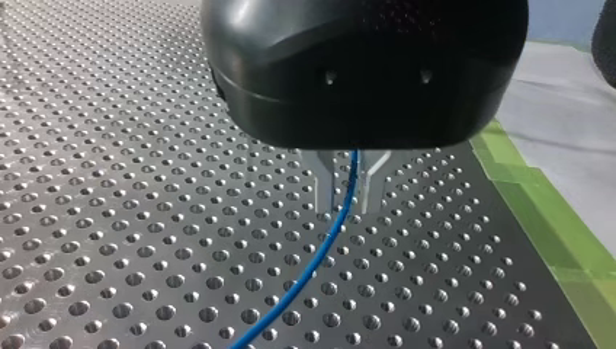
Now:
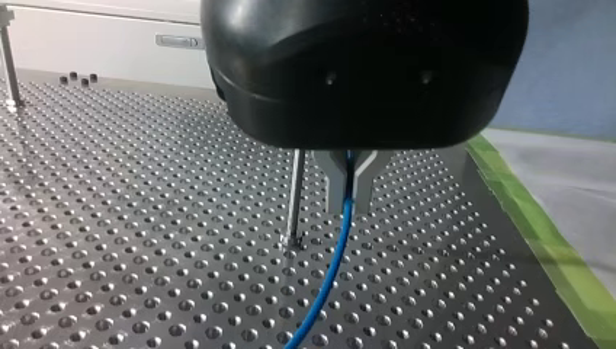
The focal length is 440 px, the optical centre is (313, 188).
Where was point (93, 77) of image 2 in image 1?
out of view
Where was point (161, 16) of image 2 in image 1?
out of view
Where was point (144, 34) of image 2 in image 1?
out of view
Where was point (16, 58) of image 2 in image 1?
out of view
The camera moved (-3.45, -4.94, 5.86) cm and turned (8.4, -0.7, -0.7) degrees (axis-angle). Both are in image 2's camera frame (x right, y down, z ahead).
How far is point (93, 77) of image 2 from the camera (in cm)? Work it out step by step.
In image 1: out of view, so can't triangulate
Depth by eye ≈ 66.5 cm
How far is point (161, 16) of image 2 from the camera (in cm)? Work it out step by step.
In image 1: out of view, so can't triangulate
Depth by eye ≈ 106.4 cm
